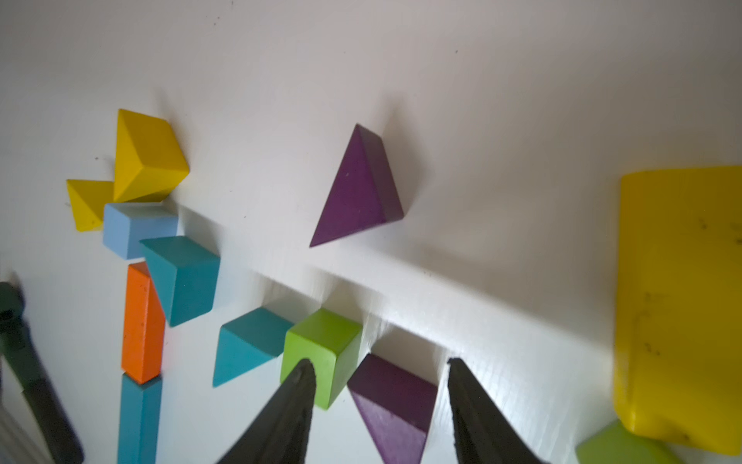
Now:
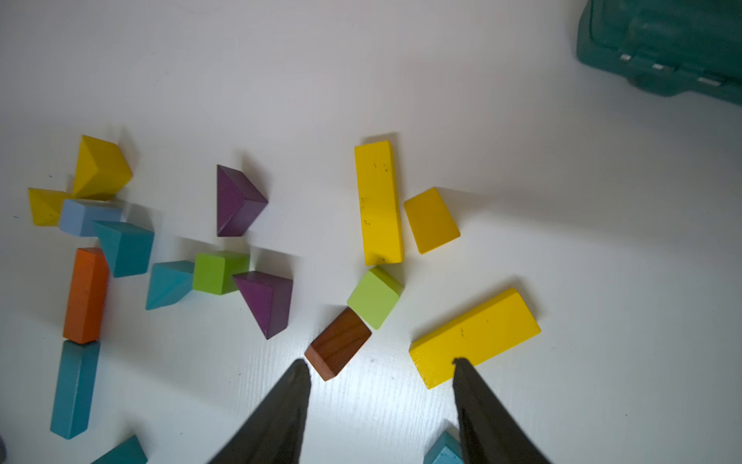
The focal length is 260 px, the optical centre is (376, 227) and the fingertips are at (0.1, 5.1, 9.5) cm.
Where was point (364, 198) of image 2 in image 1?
[652, 295]
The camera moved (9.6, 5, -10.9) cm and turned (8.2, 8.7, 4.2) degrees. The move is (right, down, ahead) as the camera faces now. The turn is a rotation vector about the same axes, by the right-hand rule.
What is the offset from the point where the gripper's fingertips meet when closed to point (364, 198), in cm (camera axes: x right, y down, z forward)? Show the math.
In image 1: (652, 295)
Lens distortion: small
Corrected for the turn = (652, 295) rotated by (-8.2, -8.7, -4.2) degrees = (593, 307)
Disparity in x = 593 - 364 = 229 px
Pixels from centre = 593 - 376 = 217 px
Depth = (focal length * move right - pixels from centre * move ahead) / disparity = (260 * 9.6 - 217 * (-10.9)) / 229 = (2496 - (-2365.3)) / 229 = 4861.3 / 229 = 21.2 cm
Right of the camera ~ -1.0 cm
Down from the camera ~ -2.2 cm
Offset = (right, down, depth) - fingertips = (-1.0, -2.2, 21.2) - (0.1, 5.1, 9.5) = (-1.1, -7.3, 11.7) cm
Would closing now pinch that exact spot? no
